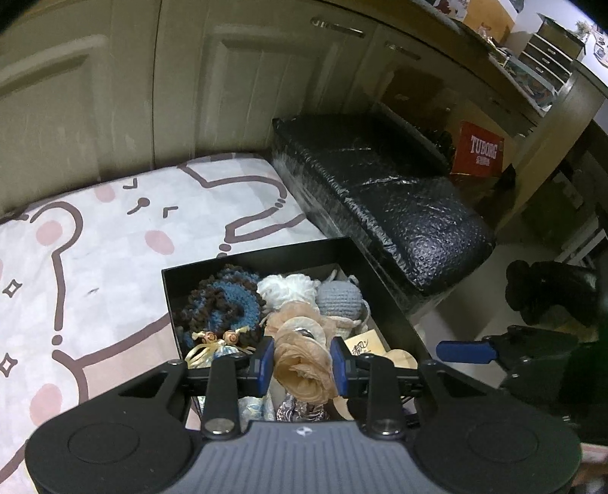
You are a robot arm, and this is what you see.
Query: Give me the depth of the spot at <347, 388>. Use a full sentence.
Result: The camera sees the spot at <347, 388> at a depth of 8.3 centimetres.
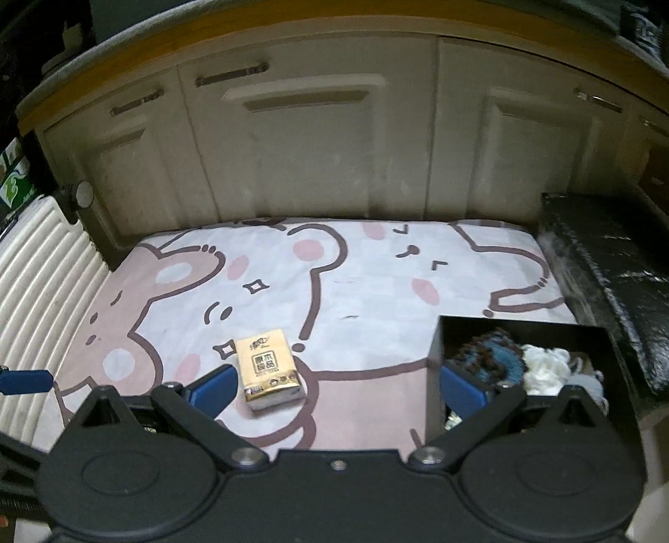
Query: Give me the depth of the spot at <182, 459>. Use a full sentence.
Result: The camera sees the spot at <182, 459> at a depth of 4.7 centimetres.
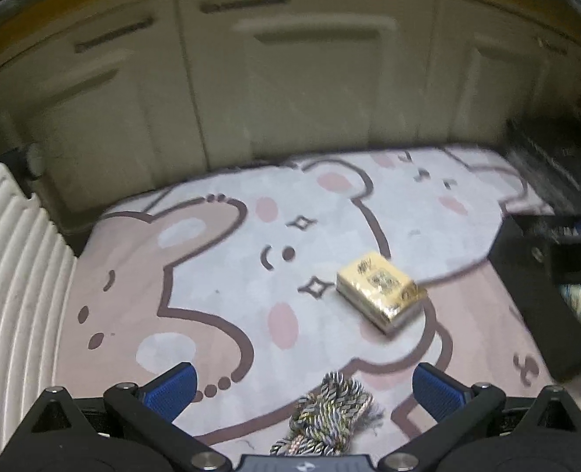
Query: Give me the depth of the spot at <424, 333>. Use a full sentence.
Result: The camera sees the spot at <424, 333> at a depth of 21.7 centimetres.
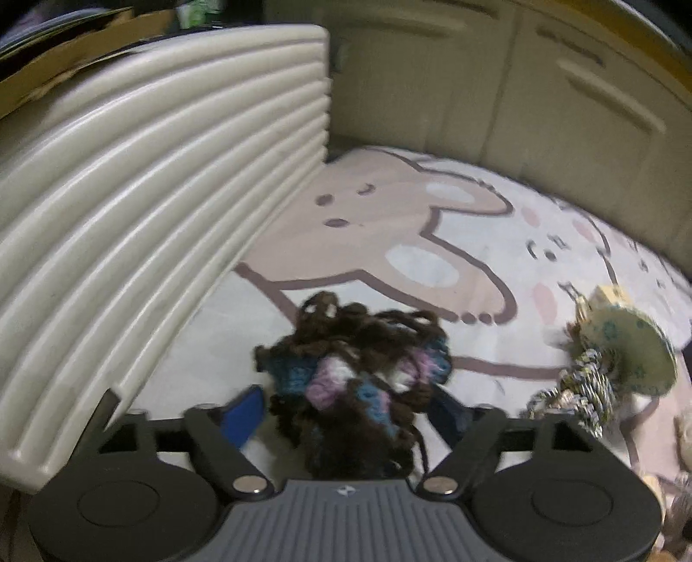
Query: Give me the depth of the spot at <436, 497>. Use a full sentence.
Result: The camera sees the spot at <436, 497> at a depth of 4.8 centimetres.
